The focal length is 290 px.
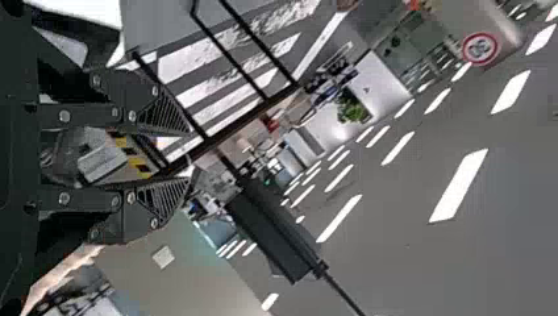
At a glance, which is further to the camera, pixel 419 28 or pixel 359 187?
pixel 419 28

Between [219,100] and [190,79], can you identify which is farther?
[219,100]

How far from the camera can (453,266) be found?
227.6 centimetres

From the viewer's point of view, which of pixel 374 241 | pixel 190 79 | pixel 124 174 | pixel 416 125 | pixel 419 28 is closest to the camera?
pixel 124 174

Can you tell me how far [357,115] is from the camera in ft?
31.469

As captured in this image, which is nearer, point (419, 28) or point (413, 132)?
point (413, 132)

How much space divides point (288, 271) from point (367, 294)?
144.6cm

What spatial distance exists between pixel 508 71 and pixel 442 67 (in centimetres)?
438.4

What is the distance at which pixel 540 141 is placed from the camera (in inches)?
110.79

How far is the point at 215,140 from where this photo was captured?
1.333 metres

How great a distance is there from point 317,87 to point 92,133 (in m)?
6.476

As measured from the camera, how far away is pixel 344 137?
9.867 metres

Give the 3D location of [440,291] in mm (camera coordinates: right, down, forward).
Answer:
(1237, 1037, 2170)

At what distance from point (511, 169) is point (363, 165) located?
14.998 feet

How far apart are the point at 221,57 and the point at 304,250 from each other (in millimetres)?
2061

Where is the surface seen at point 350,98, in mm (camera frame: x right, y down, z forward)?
(2411, -1993, 9622)

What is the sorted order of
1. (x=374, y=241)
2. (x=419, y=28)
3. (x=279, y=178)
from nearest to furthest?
(x=374, y=241), (x=419, y=28), (x=279, y=178)

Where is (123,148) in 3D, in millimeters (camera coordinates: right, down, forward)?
(-1263, -72, 2290)

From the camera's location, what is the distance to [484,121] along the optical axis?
4199mm

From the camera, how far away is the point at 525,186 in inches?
95.71

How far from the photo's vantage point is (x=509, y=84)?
4638 mm

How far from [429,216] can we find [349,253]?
47.42 inches

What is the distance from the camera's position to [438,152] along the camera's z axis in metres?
4.512
